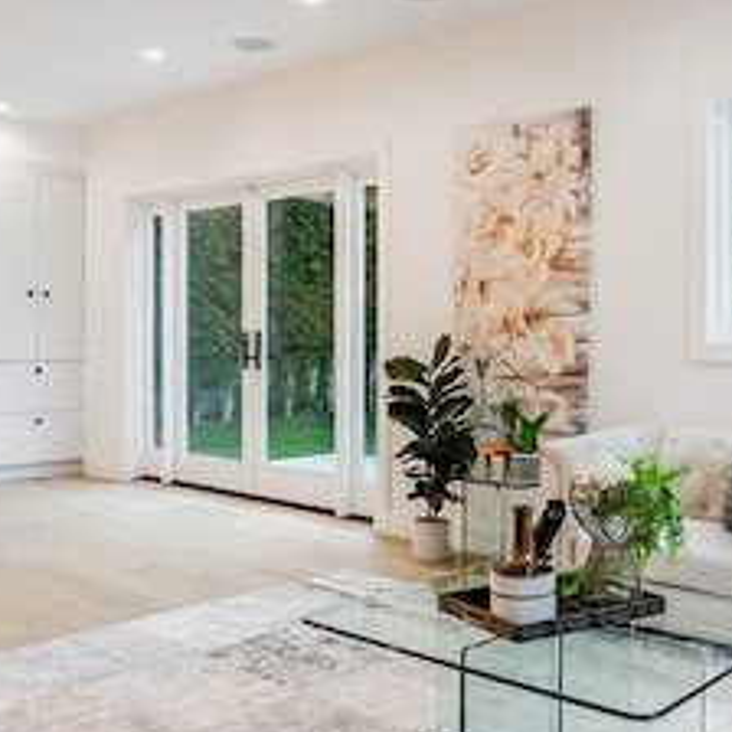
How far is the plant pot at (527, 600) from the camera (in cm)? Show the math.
Endpoints: (489, 597), (557, 597)
Physical span ~ 17.1 cm
Span in pixels = 557 - 489 = 68 px
Focal length ~ 970 px
Distance from the camera = focal length * physical span / span in pixels = 970 * 17.1 / 68 = 243.9 cm
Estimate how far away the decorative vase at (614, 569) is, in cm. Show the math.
Endpoints: (581, 569), (639, 569)
Physical span ~ 15.7 cm
Span in pixels = 639 - 581 = 58 px
Distance from the camera = focal length * physical span / span in pixels = 970 * 15.7 / 58 = 262.6 cm
